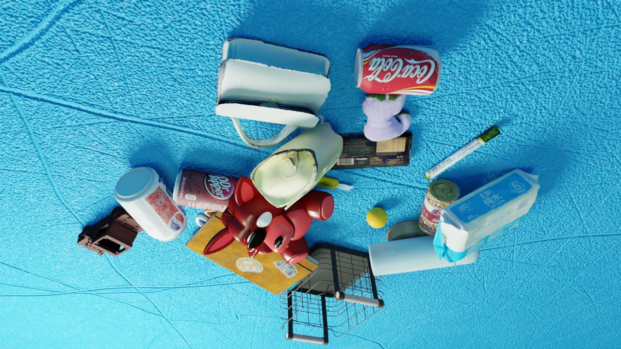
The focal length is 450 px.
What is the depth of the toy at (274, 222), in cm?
75.6
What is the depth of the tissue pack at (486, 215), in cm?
79.5
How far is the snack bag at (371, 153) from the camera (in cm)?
73.9
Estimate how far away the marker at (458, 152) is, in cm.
74.8
